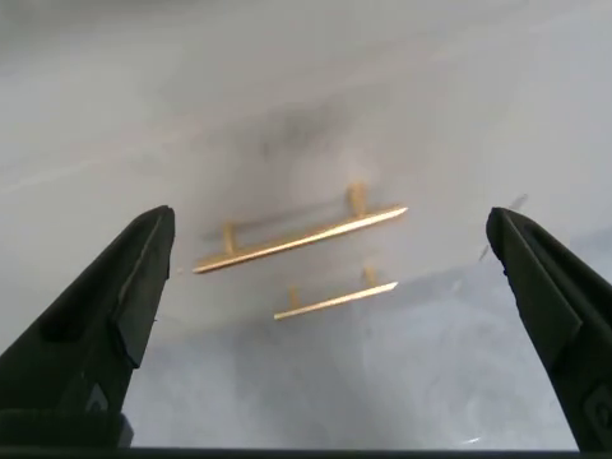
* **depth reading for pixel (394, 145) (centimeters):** 28.9
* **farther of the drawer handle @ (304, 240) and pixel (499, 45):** drawer handle @ (304, 240)
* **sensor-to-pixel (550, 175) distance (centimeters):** 40.2
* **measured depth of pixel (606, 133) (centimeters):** 35.8
